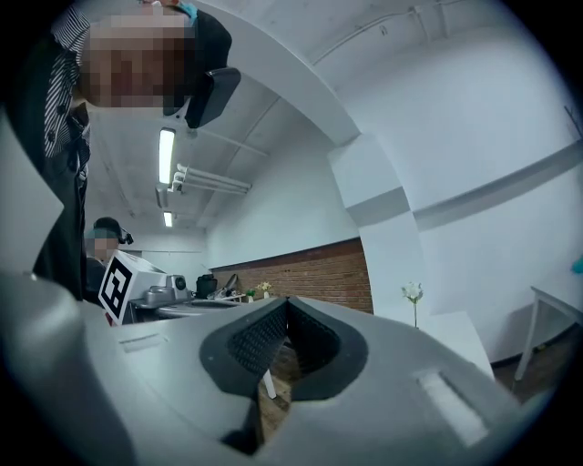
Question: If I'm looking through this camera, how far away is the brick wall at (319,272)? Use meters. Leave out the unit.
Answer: 1.49

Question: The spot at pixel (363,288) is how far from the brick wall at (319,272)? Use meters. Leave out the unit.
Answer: 0.50

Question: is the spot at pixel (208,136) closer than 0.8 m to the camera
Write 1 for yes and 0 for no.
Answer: 0

